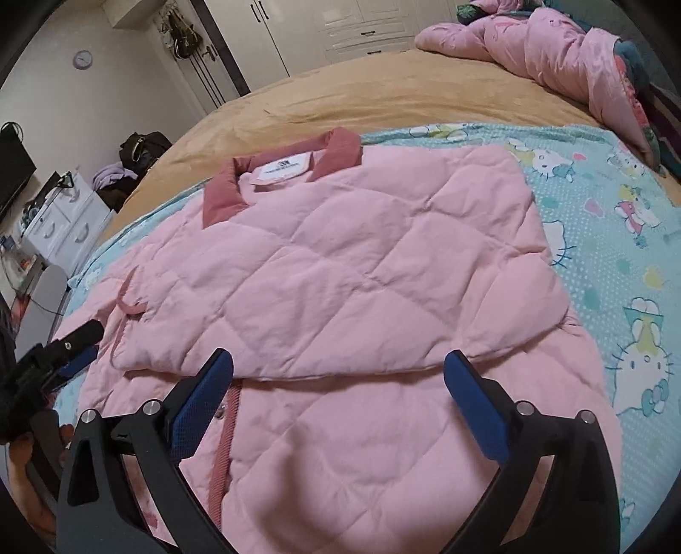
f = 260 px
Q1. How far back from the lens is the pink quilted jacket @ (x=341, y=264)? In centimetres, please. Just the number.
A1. 17.2

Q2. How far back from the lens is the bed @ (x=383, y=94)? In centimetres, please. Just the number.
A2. 51.2

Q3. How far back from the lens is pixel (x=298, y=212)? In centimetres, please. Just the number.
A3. 21.0

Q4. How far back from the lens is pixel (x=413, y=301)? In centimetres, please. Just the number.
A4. 15.0

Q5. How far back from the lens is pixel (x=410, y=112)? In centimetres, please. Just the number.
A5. 39.2

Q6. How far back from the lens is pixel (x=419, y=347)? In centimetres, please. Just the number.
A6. 13.9

